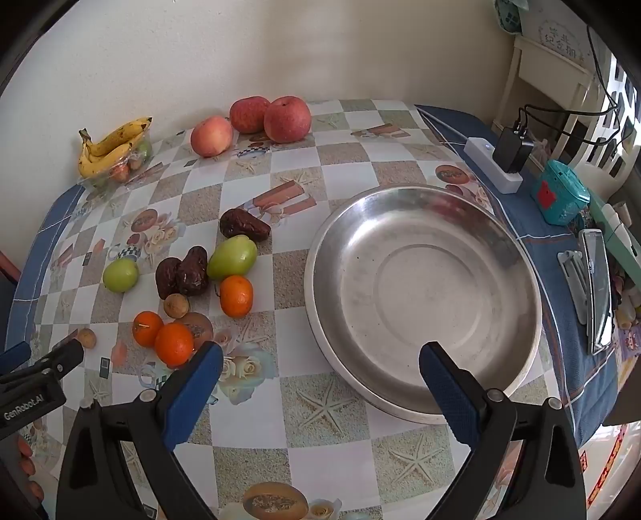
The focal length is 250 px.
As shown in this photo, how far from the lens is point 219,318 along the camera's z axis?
219 millimetres

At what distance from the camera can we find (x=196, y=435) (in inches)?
6.45

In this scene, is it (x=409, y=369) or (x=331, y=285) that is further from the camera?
(x=331, y=285)

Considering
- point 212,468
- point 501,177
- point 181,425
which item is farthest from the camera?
point 501,177

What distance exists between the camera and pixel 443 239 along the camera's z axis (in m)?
0.247

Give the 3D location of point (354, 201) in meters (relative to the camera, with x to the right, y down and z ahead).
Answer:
(0.035, -0.074, 0.235)

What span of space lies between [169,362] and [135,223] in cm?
24.2

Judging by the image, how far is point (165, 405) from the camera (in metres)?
0.059

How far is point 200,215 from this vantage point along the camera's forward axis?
283 mm

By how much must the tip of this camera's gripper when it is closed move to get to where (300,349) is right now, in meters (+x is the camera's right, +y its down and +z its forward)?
(-0.017, 0.027, 0.073)

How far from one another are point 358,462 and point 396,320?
12.8cm

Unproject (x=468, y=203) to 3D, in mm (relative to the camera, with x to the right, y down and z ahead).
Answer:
(168, -82, 232)

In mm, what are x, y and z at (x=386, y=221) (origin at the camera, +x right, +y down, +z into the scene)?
(73, -58, 255)

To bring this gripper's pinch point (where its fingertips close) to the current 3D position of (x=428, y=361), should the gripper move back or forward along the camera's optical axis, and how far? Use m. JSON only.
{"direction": "back", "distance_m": 0.033}

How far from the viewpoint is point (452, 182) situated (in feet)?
0.918

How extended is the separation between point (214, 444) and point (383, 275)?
223 millimetres

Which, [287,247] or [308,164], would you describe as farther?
[308,164]

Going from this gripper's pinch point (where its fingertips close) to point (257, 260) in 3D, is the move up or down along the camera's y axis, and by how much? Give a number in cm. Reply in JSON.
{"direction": "up", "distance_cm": 5.1}

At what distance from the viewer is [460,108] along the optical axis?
0.430m

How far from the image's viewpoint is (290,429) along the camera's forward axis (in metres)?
0.169

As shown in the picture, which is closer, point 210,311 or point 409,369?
point 409,369

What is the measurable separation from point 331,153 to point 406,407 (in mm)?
318

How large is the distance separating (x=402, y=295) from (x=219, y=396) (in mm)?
190

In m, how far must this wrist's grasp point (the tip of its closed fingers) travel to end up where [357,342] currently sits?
0.081

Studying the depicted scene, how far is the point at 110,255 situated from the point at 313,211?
0.308 m

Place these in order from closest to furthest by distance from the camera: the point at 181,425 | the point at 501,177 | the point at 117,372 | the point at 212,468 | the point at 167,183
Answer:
the point at 181,425, the point at 212,468, the point at 117,372, the point at 501,177, the point at 167,183

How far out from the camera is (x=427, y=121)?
382mm
